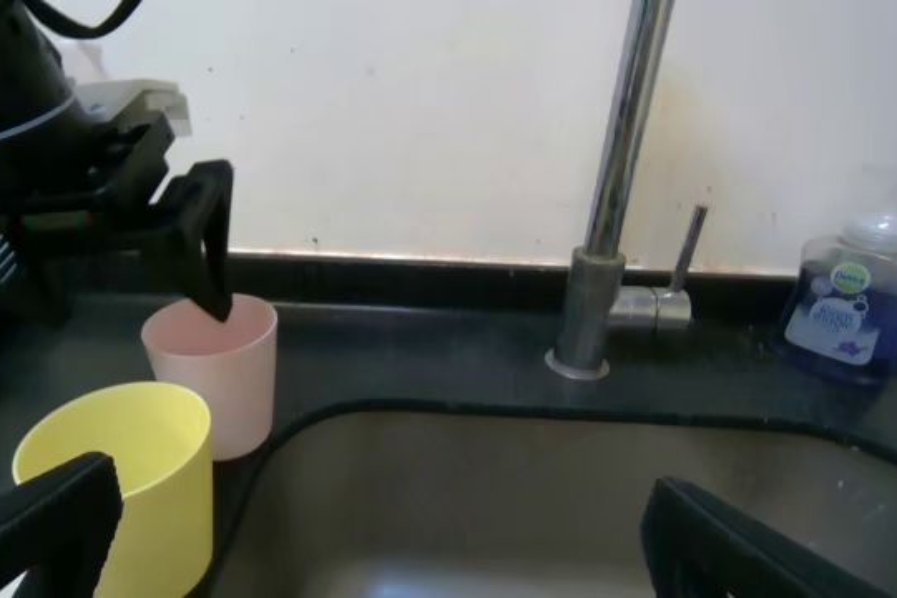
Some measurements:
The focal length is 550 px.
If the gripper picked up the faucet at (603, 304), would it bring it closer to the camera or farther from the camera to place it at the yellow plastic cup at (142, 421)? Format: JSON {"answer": "closer"}
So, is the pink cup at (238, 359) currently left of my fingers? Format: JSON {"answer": true}
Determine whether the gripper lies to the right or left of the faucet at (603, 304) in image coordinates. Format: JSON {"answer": "left"}
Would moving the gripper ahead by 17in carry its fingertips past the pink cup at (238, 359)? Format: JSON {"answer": true}
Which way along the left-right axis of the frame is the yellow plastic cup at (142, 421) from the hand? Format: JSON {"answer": "left"}
